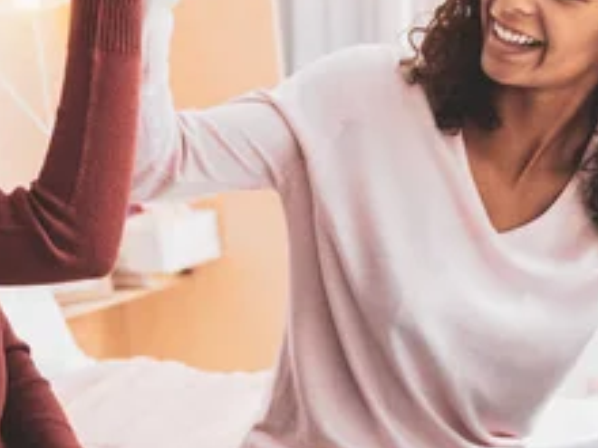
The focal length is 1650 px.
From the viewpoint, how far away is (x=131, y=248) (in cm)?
267

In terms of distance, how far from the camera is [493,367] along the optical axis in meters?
1.32

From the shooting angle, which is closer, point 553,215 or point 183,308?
point 553,215

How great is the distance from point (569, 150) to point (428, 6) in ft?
5.24

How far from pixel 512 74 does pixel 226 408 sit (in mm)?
791

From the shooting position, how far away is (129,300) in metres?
2.75

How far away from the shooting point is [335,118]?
130 cm

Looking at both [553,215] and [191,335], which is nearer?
[553,215]

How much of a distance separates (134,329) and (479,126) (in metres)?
1.62

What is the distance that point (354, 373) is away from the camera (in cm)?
129

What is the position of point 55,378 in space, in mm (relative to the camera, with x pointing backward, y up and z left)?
(-2106, -198, 312)

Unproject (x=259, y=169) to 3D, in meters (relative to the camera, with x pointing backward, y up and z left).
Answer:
(-1.28, 0.04, 0.03)

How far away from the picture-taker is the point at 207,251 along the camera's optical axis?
276 cm

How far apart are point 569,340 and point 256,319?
1498 mm

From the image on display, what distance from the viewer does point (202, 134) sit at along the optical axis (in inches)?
48.7

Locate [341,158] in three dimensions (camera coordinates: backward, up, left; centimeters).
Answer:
(-129, 5, -3)

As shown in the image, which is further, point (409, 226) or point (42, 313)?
point (42, 313)

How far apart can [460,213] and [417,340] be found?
106 mm

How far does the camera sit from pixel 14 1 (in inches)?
96.2

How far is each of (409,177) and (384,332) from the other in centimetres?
12

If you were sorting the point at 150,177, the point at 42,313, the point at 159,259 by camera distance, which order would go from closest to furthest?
the point at 150,177 < the point at 42,313 < the point at 159,259

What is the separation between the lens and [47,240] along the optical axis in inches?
38.8

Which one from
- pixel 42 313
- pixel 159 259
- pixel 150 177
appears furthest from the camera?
pixel 159 259
